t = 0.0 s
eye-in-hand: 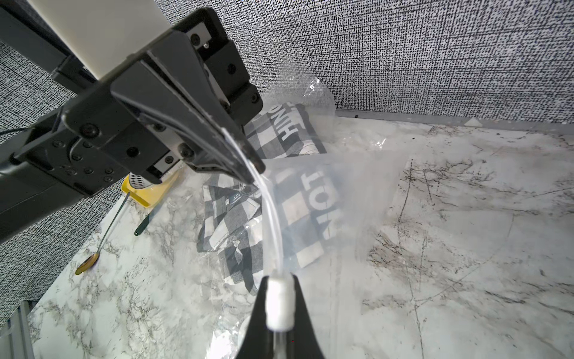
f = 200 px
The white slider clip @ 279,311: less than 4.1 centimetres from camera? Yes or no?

no

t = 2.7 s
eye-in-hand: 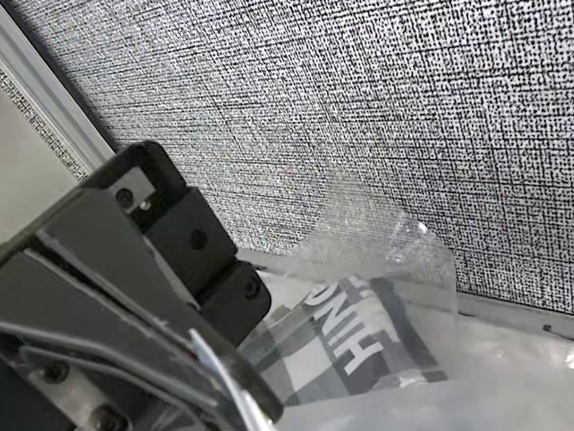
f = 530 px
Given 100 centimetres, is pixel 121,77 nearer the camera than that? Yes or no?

yes

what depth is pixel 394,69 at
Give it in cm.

43.1 centimetres

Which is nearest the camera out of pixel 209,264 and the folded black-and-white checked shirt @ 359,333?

pixel 209,264

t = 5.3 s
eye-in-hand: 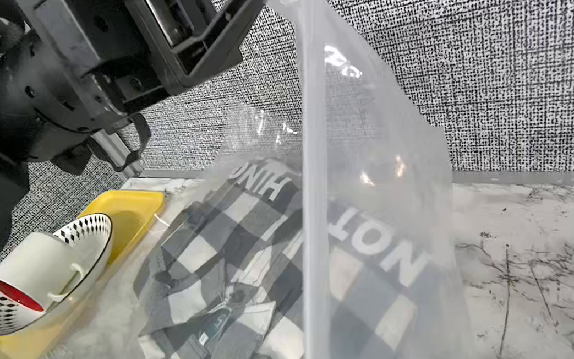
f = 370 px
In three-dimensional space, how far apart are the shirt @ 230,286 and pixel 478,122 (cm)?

32.1 centimetres

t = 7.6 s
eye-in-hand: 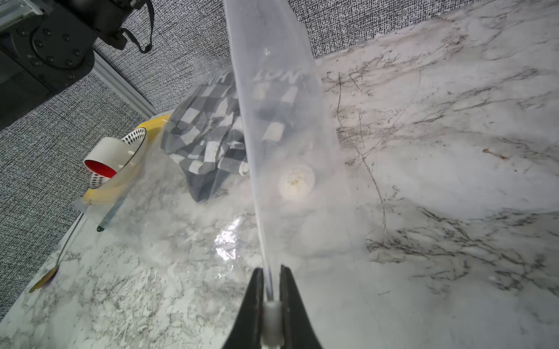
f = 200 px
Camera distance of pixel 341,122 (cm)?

30.0 centimetres

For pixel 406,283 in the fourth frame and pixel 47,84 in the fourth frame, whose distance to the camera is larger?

pixel 47,84 in the fourth frame

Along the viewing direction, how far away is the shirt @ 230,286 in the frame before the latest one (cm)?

36.9 centimetres

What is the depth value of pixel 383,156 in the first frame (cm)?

36.0 centimetres

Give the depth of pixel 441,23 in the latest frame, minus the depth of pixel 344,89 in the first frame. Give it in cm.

-13.6 centimetres

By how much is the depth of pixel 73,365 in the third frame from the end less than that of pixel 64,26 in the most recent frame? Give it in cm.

7.1 centimetres

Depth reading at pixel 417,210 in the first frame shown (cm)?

29.6 centimetres

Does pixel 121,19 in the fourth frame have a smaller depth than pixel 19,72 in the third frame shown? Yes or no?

no

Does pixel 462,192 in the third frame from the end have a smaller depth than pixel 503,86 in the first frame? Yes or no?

no

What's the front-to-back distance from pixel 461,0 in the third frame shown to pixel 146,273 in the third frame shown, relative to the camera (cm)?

10.1 centimetres

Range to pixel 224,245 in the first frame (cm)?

38.8 centimetres

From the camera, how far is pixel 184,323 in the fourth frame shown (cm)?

24.3 centimetres

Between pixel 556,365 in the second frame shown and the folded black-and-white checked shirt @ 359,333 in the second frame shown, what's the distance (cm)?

15.6 centimetres

